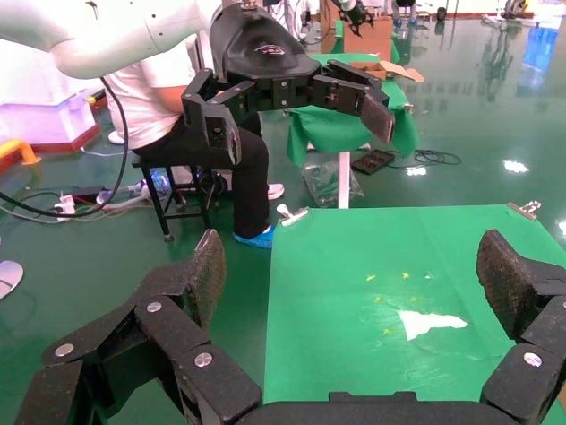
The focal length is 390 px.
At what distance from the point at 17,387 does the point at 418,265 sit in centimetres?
150.6

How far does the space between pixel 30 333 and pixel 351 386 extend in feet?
5.284

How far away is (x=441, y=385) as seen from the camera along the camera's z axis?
0.529m

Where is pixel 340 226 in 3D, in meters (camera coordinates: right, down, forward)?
(0.130, 0.031, 0.862)

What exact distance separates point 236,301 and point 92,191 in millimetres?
1314

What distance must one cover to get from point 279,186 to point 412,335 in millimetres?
1915

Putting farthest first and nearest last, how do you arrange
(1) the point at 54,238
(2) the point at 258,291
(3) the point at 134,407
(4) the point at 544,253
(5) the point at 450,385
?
(1) the point at 54,238 → (2) the point at 258,291 → (3) the point at 134,407 → (4) the point at 544,253 → (5) the point at 450,385

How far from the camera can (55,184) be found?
271.4cm

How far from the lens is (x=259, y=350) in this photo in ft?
4.932

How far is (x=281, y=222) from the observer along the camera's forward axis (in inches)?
34.75

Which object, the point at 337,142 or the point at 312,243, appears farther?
the point at 337,142

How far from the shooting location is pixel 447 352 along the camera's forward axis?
57.2cm

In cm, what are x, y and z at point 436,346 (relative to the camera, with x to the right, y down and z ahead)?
(23.9, 20.8, 58.2)

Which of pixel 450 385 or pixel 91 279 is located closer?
pixel 450 385

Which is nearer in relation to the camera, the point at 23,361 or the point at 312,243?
the point at 312,243

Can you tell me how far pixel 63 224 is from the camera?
2307mm

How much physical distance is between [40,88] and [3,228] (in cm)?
109.5

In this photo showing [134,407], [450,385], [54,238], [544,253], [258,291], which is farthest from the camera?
[54,238]

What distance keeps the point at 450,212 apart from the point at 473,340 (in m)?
0.373

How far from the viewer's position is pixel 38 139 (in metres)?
3.091

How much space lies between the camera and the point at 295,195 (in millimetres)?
2430

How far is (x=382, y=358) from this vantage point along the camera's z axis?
0.575 m

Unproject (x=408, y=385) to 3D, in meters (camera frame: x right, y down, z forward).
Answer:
(0.179, 0.246, 0.534)
